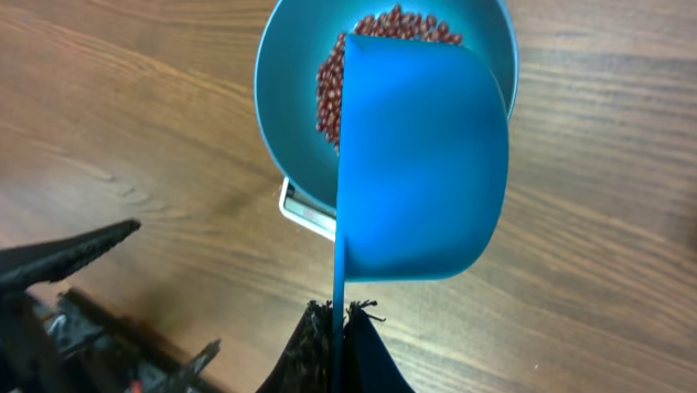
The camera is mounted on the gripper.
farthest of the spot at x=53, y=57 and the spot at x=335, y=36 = the spot at x=53, y=57
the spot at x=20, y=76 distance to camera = 50.3 cm
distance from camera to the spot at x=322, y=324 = 7.9 cm
